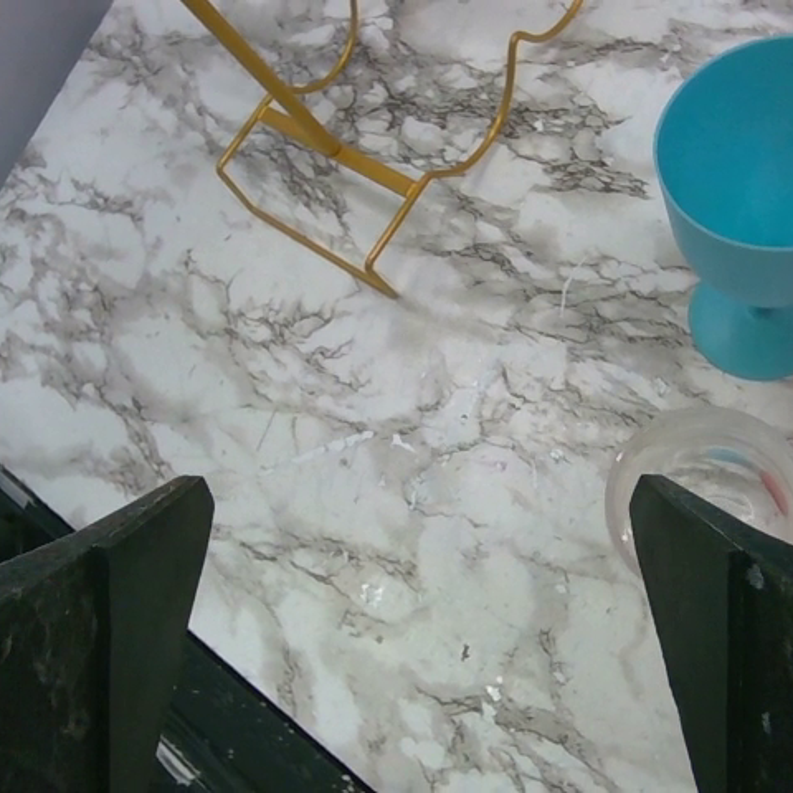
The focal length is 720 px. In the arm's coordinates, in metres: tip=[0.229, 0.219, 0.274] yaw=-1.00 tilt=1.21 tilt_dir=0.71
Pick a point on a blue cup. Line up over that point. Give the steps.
Blue cup: at (792, 139)
Spot straight below the gripper: (610, 575)
Offset right in the picture ≈ 0.102 m
Offset up in the picture ≈ 0.155 m
Picture right, in the arm's axes = (cos(yaw), sin(yaw)) = (cos(-1.00), sin(-1.00)) = (0.540, -0.841)
Picture up, in the arm's axes = (-sin(yaw), cos(yaw)) = (0.841, 0.540)
Move = offset right × picture right + offset up × picture up = 0.102 × (0.540, -0.841) + 0.155 × (0.841, 0.540) = (0.185, -0.002) m
Target = tip + move = (0.229, 0.219) + (0.185, -0.002) = (0.414, 0.217) m
Length of the move = √(0.185² + (-0.002)²) = 0.185 m
Lined up to begin with (within 0.02 m)? 0.185 ≥ 0.02, so no
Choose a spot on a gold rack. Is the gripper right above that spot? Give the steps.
Gold rack: at (379, 172)
Spot straight below the gripper: (610, 575)
Offset right in the picture ≈ -0.113 m
Offset up in the picture ≈ 0.239 m
Picture right, in the arm's axes = (cos(yaw), sin(yaw)) = (cos(-1.00), sin(-1.00)) = (0.540, -0.841)
Picture up, in the arm's axes = (-sin(yaw), cos(yaw)) = (0.841, 0.540)
Move = offset right × picture right + offset up × picture up = -0.113 × (0.540, -0.841) + 0.239 × (0.841, 0.540) = (0.140, 0.224) m
Target = tip + move = (0.229, 0.219) + (0.140, 0.224) = (0.369, 0.443) m
Length of the move = √(0.140² + 0.224²) = 0.264 m
Lined up (within 0.02 m)? 0.264 ≥ 0.02, so no
